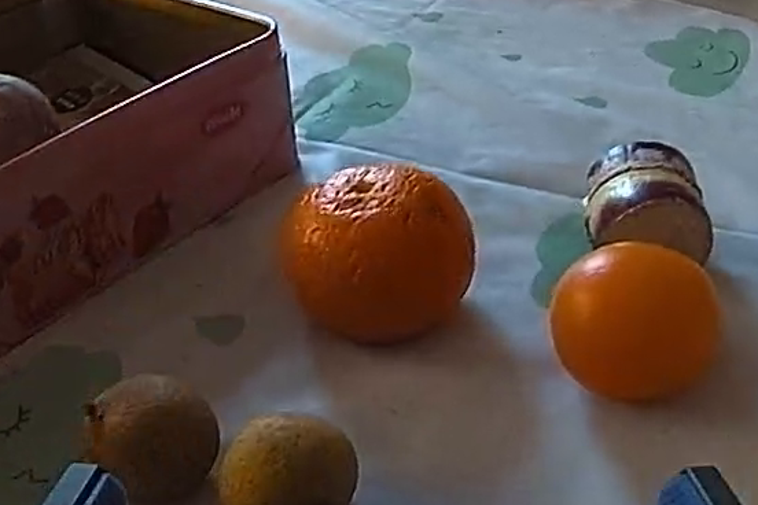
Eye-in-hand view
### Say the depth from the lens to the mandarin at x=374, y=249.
190 mm

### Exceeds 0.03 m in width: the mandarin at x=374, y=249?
Yes

